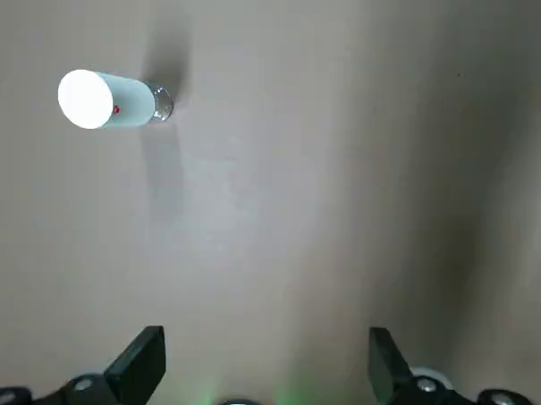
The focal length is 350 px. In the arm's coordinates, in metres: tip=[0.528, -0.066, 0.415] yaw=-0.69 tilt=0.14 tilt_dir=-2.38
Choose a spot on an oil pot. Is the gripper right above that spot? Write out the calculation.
Oil pot: at (113, 98)
Where the gripper would land: (291, 183)
Offset right in the picture ≈ -0.183 m
Offset up in the picture ≈ 0.119 m
Picture right, in the arm's axes = (cos(yaw), sin(yaw)) = (cos(-0.69), sin(-0.69)) = (0.771, -0.637)
Picture up, in the arm's axes = (-sin(yaw), cos(yaw)) = (0.637, 0.771)
Move = offset right × picture right + offset up × picture up = -0.183 × (0.771, -0.637) + 0.119 × (0.637, 0.771) = (-0.065, 0.208) m
Target = tip + move = (0.528, -0.066) + (-0.065, 0.208) = (0.463, 0.142) m
Distance to move = √((-0.065)² + 0.208²) = 0.218 m
Lined up (within 0.02 m)? 0.218 ≥ 0.02, so no
